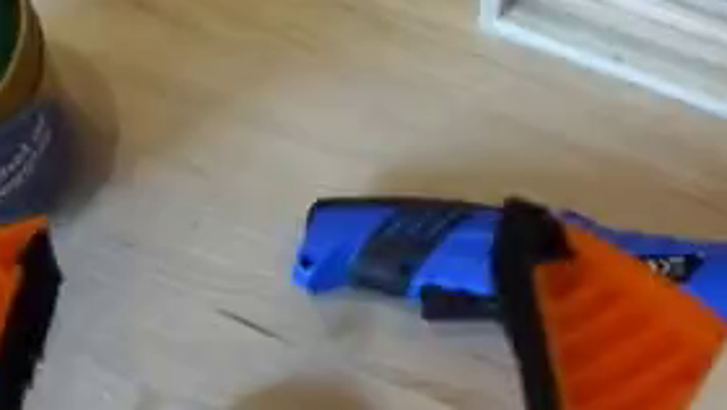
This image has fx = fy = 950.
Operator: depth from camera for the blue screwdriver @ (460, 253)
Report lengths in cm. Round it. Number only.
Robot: 41
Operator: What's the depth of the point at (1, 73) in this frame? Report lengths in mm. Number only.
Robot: 402
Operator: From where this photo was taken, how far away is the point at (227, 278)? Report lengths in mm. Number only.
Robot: 450
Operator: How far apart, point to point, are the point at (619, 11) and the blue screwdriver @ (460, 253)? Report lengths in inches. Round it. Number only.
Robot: 6
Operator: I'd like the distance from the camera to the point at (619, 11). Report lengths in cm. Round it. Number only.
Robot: 48
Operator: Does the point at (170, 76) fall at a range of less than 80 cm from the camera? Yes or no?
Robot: yes
